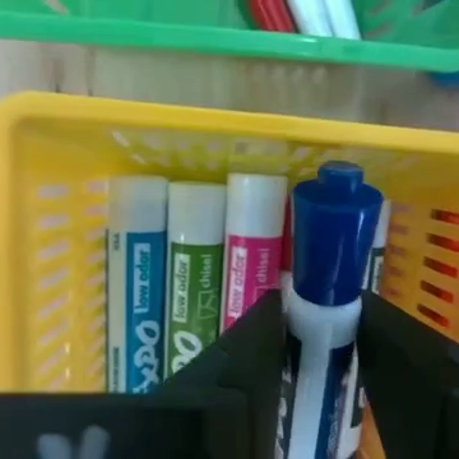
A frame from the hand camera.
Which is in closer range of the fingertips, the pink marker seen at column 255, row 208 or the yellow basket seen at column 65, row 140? The pink marker
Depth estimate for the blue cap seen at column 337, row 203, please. 3.0 inches
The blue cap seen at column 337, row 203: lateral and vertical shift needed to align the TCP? Right by 0.0 inches, up by 1.3 inches
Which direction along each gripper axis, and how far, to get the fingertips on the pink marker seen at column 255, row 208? Left by 0.7 inches, up by 0.8 inches, forward by 0.7 inches
